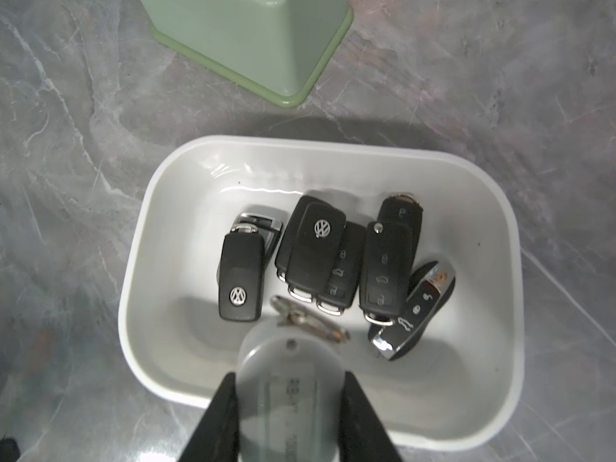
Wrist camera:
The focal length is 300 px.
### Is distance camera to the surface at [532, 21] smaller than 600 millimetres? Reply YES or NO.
YES

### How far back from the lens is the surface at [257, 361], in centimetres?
8 centimetres

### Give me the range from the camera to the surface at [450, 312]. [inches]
10 inches

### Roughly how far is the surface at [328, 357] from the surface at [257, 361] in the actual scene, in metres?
0.02 metres

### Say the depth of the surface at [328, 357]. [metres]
0.09 metres

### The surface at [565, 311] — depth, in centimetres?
25 centimetres

